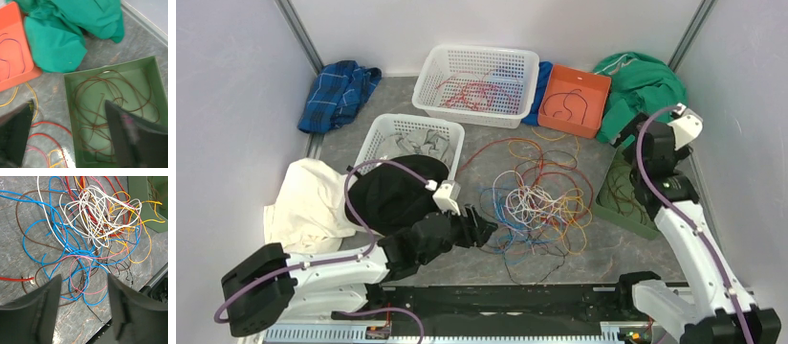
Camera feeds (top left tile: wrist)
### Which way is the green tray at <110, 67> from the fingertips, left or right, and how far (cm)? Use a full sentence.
The sideways correction needed to align the end effector with the green tray at <110, 67> is 8.1 centimeters right.

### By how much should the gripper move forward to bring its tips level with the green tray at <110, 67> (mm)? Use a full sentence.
The forward distance from the fingertips along the gripper's pointing direction to the green tray at <110, 67> is 122 millimeters.

